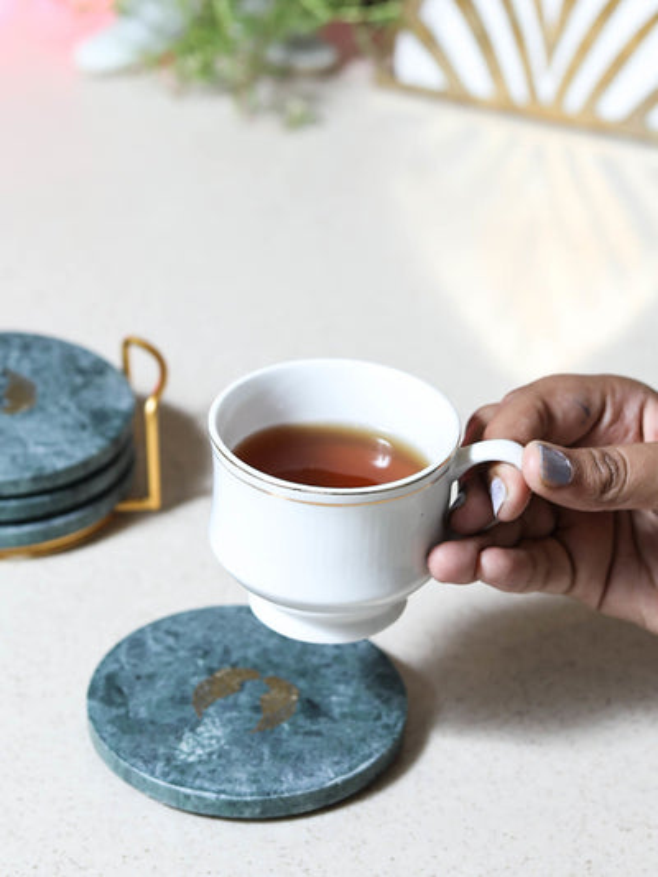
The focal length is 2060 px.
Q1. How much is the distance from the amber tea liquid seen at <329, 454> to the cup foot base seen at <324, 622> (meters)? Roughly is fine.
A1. 0.06

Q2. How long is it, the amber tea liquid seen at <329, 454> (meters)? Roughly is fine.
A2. 0.06

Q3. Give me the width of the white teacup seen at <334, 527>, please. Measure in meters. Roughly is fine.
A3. 0.07

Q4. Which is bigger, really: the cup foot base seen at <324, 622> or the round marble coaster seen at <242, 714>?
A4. round marble coaster

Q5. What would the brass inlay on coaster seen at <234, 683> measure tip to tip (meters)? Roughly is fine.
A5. 0.03

